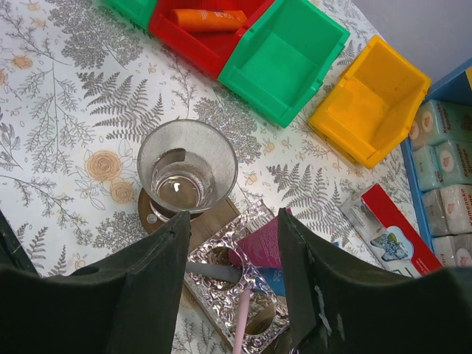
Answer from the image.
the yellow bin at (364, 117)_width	4.8 inches
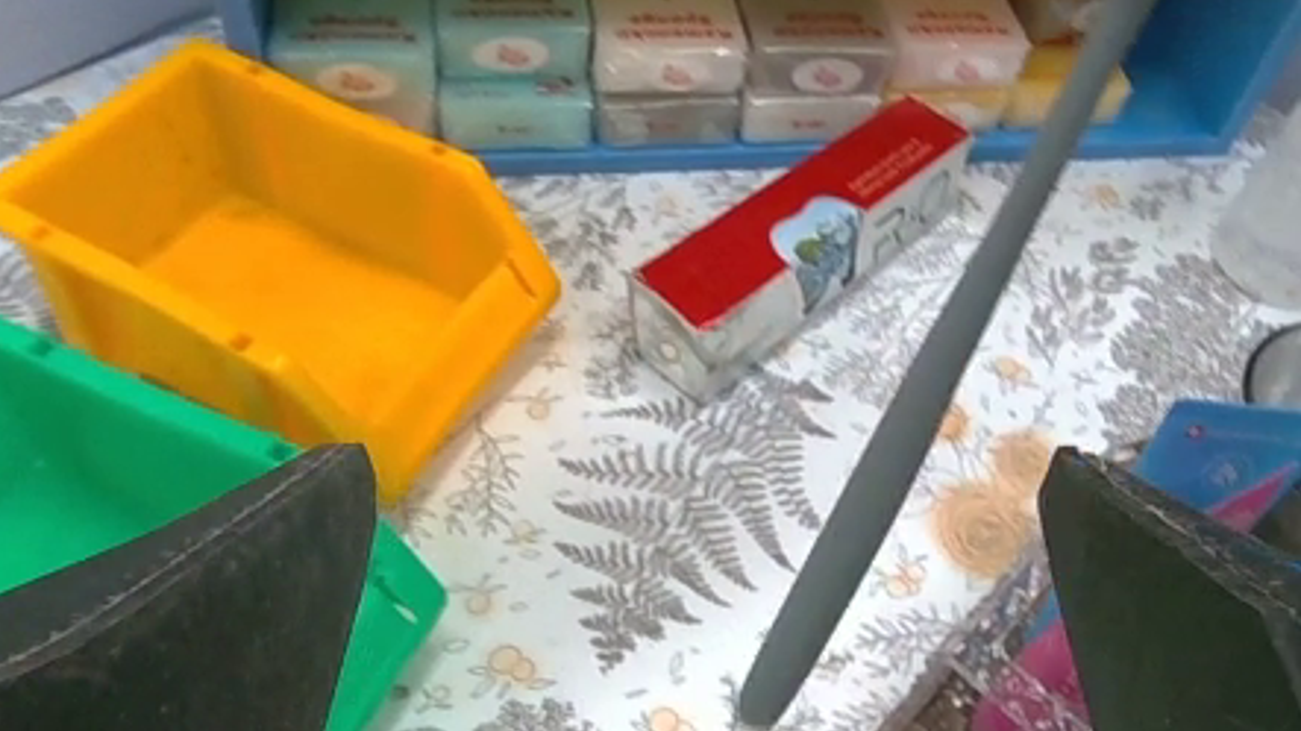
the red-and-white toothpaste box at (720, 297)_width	2.3 inches
